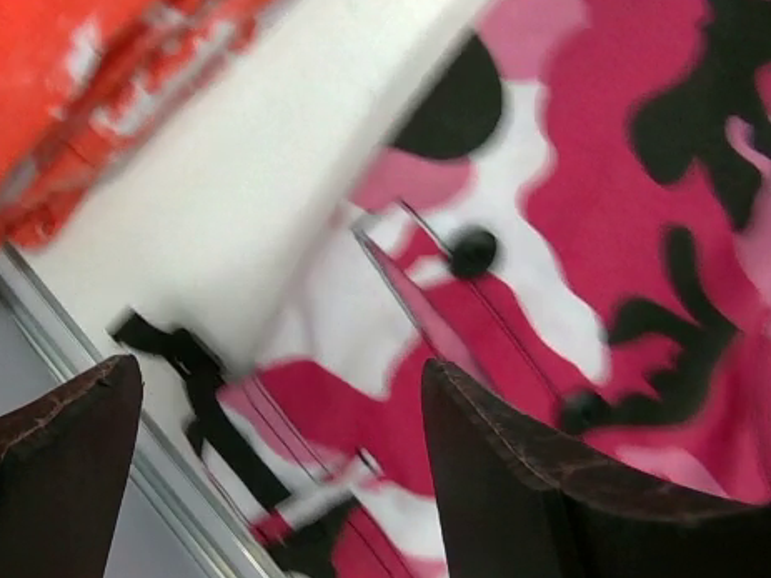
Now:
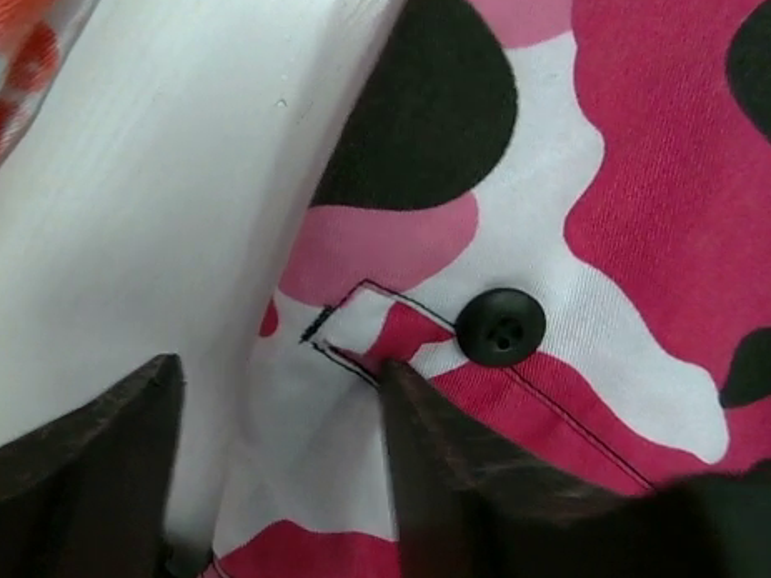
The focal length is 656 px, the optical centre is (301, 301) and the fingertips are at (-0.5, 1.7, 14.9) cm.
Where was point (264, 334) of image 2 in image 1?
[329, 226]
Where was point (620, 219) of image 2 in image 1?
[553, 200]
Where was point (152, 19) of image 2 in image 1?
[314, 33]
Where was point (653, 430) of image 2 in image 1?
[555, 343]
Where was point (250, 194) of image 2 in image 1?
[343, 135]
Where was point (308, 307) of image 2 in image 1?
[359, 209]
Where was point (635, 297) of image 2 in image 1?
[555, 251]
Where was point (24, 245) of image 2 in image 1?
[200, 144]
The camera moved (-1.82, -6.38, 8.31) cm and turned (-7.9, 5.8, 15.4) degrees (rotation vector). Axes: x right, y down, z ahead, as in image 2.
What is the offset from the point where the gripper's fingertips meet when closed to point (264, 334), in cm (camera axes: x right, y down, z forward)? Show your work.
Match in image 1: (329, 226)
Lens distortion: small
Corrected for the turn = (329, 226) rotated by (7.9, -5.8, -15.4) degrees = (229, 137)
Parallax in y = 137 - 334 = -197 px
Pixels from centre = 137 - 301 = -164 px
Depth = (focal length * move down - pixels from centre * move ahead) / parallax = (656 * (-6.38) - (-164) * 8.31) / (-197) = (-4185.28 - (-1362.84)) / (-197) = -2822.44 / (-197) = 14.3 cm
Right of the camera = (x - centre x) * depth / focal length = (264 - 301) * 14.3 / 656 = -0.8 cm
Down from the camera = (y - centre y) * depth / focal length = (334 - 301) * 14.3 / 656 = 0.7 cm
From the fingertips = (right, down, depth) - fingertips = (-0.8, 0.7, 14.3) - (-0.5, 1.7, 14.9) = (-0.3, -1.0, -0.6) cm
Is that point where the fingertips would close? maybe
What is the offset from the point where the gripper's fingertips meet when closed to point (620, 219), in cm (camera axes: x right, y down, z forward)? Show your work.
Match in image 1: (553, 200)
Lens distortion: small
Corrected for the turn = (553, 200) rotated by (7.9, -5.8, -15.4) degrees = (440, 55)
Parallax in x = 440 - 620 = -180 px
Pixels from centre = 440 - 301 = 139 px
Depth = (focal length * move right - pixels from centre * move ahead) / parallax = (656 * (-1.82) - 139 * 8.31) / (-180) = (-1193.92 - 1155.09) / (-180) = -2349.01 / (-180) = 13.1 cm
Right of the camera = (x - centre x) * depth / focal length = (620 - 301) * 13.1 / 656 = 6.4 cm
Down from the camera = (y - centre y) * depth / focal length = (219 - 301) * 13.1 / 656 = -1.6 cm
From the fingertips = (right, down, depth) - fingertips = (6.4, -1.6, 13.1) - (-0.5, 1.7, 14.9) = (6.9, -3.3, -1.8) cm
Is that point where the fingertips would close? no
